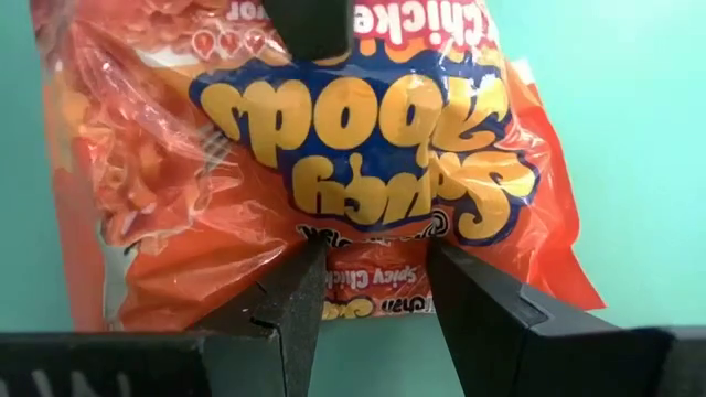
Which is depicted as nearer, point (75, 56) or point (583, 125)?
point (75, 56)

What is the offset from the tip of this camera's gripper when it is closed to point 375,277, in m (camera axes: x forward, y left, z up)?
(-0.007, 0.004, -0.003)

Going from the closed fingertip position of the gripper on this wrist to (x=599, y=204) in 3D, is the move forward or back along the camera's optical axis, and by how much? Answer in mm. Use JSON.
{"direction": "forward", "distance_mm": 23}

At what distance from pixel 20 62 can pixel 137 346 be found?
13.0 cm

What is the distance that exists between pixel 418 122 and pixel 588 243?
0.282ft

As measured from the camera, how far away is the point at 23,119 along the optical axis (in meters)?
0.109

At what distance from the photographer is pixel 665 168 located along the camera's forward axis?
0.141 meters

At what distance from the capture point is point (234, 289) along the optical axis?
9.0 centimetres

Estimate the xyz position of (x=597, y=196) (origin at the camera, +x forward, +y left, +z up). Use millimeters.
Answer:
(133, -91, 1)

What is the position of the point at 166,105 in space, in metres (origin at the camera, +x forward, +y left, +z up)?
(0.087, 0.045, 0.023)

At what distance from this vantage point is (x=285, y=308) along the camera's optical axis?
65 millimetres

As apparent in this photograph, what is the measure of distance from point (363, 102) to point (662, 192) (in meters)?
0.130

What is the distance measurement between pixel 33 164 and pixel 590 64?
20.6 centimetres

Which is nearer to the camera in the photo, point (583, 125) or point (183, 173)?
point (183, 173)

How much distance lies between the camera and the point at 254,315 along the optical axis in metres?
0.063

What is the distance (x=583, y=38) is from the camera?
0.155m

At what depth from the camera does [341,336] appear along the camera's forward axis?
10.5 centimetres

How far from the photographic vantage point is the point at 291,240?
9.6 cm

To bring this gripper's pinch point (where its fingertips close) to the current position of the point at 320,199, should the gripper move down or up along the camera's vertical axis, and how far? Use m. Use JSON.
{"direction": "up", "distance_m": 0.019}

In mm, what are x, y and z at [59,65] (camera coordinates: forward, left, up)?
(86, 71, 33)

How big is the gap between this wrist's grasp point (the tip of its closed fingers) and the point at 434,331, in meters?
0.026

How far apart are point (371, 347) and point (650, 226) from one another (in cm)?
11.4

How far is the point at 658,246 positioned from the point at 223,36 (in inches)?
6.28

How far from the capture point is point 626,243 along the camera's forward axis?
0.129 m

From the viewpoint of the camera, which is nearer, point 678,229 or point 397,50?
point 397,50
